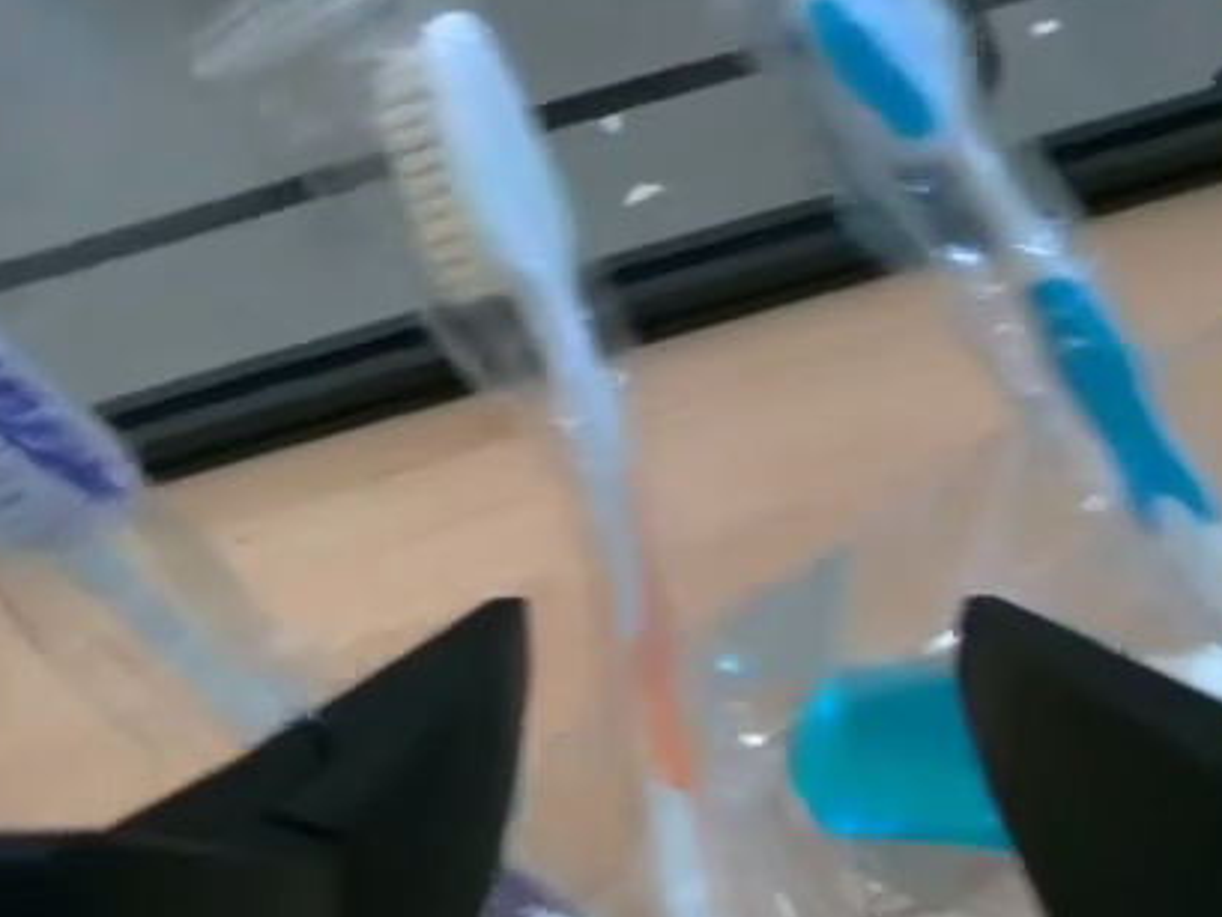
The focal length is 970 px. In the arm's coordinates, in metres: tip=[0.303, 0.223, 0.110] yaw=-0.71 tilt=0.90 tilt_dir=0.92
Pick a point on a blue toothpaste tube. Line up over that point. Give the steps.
Blue toothpaste tube: pixel (897, 751)
Where the gripper would land: (739, 833)
Error right in the picture ≈ 0.028 m
Error up in the picture ≈ 0.006 m
Picture right, in the arm's axes = (cos(yaw), sin(yaw)) = (cos(-0.71), sin(-0.71)) = (0.758, -0.652)
Picture up, in the arm's axes = (-sin(yaw), cos(yaw)) = (0.652, 0.758)
Move = error right × picture right + error up × picture up = 0.028 × (0.758, -0.652) + 0.006 × (0.652, 0.758) = (0.025, -0.014) m
Goal = tip + move = (0.303, 0.223) + (0.025, -0.014) = (0.328, 0.209) m
Length of the move = √(0.025² + (-0.014)²) = 0.029 m
Already lined up (within 0.02 m)? 0.029 ≥ 0.02, so no
